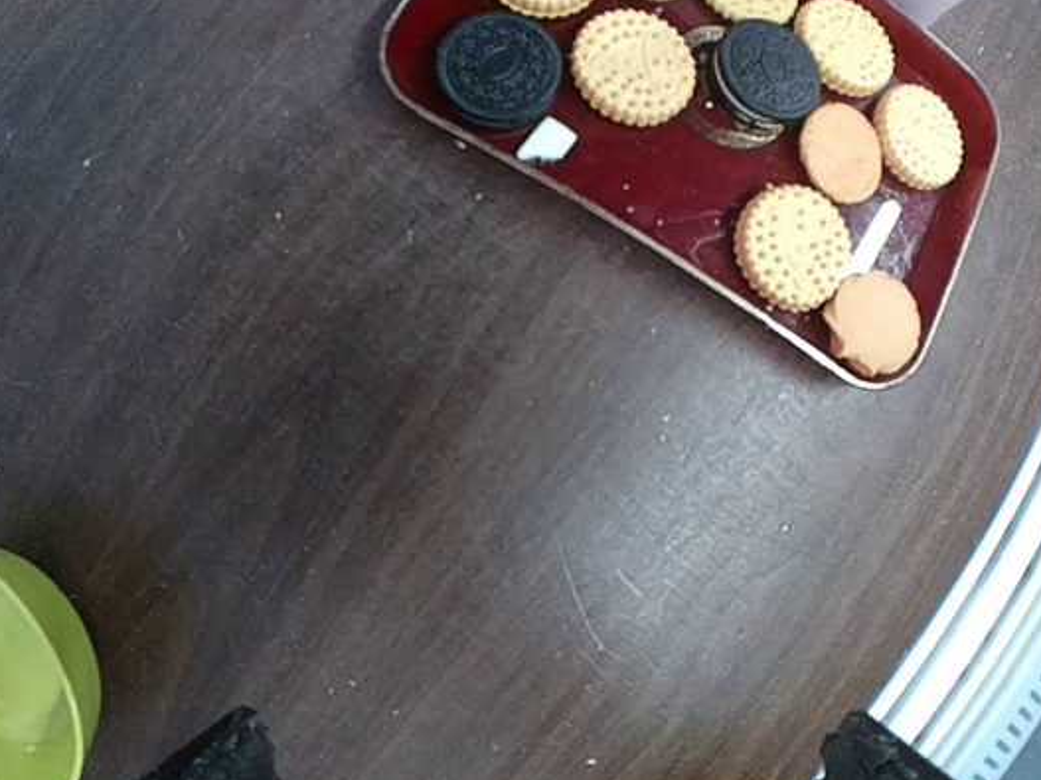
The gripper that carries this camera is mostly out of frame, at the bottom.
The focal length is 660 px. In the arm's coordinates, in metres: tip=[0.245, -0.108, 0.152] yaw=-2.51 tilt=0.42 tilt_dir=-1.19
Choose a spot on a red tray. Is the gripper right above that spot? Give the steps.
Red tray: at (668, 186)
Going straight down, the gripper lands at: (506, 552)
Gap right in the image: about 0.061 m
Gap up in the image: about 0.135 m
Image right, in the arm's axes = (cos(yaw), sin(yaw)) = (cos(-2.51), sin(-2.51)) = (-0.807, -0.590)
Image up, in the arm's axes = (-sin(yaw), cos(yaw)) = (0.590, -0.807)
Move = gap right * image right + gap up * image up = 0.061 * (-0.807, -0.590) + 0.135 * (0.590, -0.807) = (0.030, -0.145) m
Target = tip + move = (0.245, -0.108) + (0.030, -0.145) = (0.275, -0.253) m
Length of the move = sqrt(0.030^2 + (-0.145)^2) = 0.148 m
Lined up (within 0.02 m)? 0.148 >= 0.02, so no
